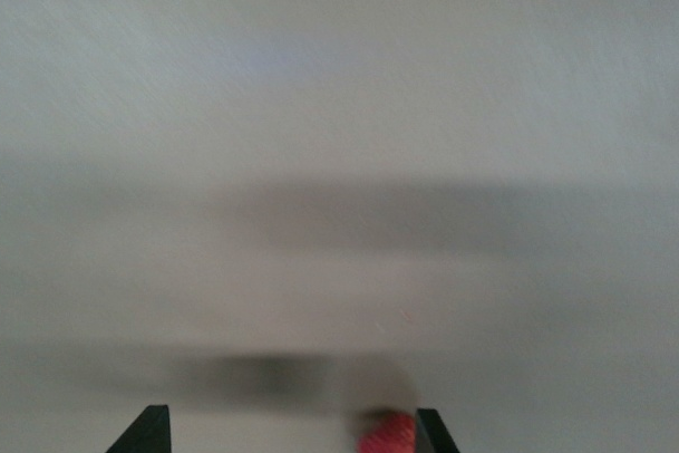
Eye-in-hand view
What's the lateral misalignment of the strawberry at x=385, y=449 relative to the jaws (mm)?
For the strawberry at x=385, y=449: 39mm to the right.
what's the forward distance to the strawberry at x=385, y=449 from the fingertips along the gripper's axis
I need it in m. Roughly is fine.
0.03m.
